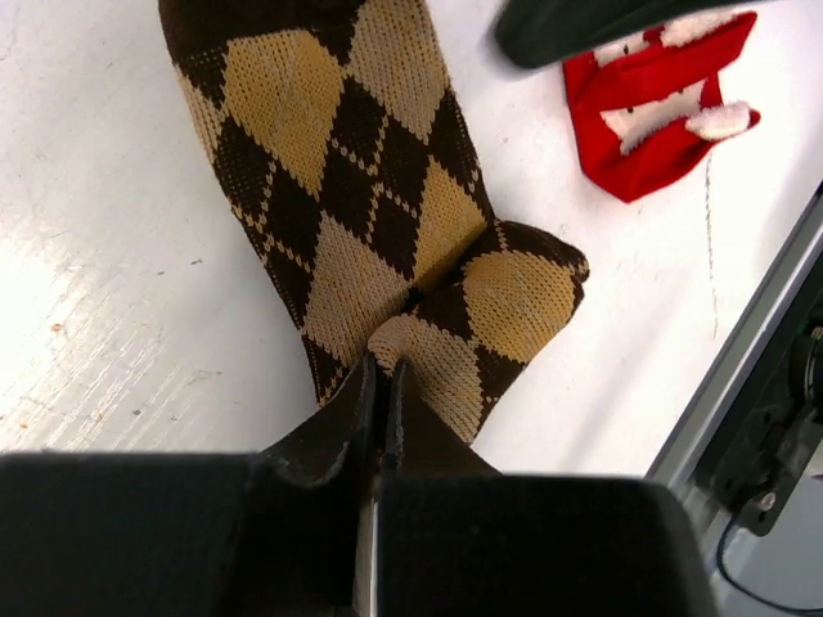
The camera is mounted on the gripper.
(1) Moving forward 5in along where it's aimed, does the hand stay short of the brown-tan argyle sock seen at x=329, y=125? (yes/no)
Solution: No
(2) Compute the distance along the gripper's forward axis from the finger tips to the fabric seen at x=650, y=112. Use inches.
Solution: 4.3in
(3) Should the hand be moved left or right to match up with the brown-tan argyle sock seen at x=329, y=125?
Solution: Left
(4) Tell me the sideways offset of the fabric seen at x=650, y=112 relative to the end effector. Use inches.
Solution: 4.0in right
